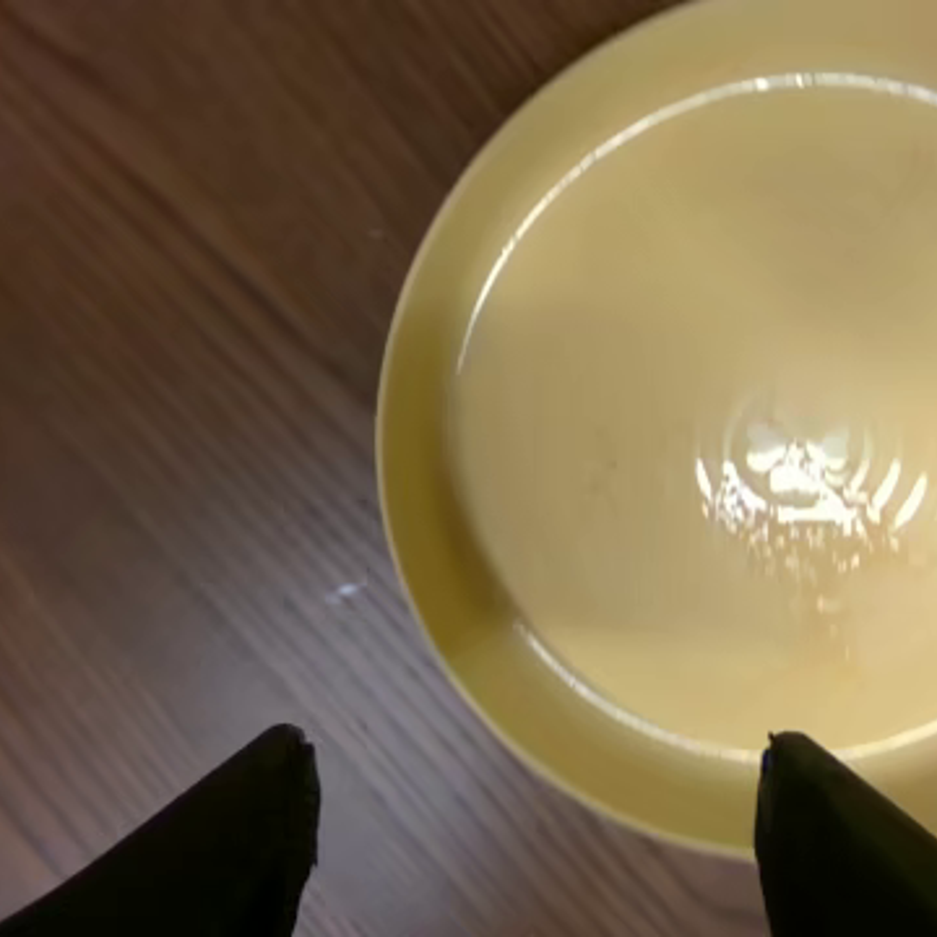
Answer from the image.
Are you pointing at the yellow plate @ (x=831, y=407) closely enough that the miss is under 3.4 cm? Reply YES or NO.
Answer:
NO
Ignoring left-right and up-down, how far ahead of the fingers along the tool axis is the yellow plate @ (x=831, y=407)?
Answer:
Around 12.2 cm
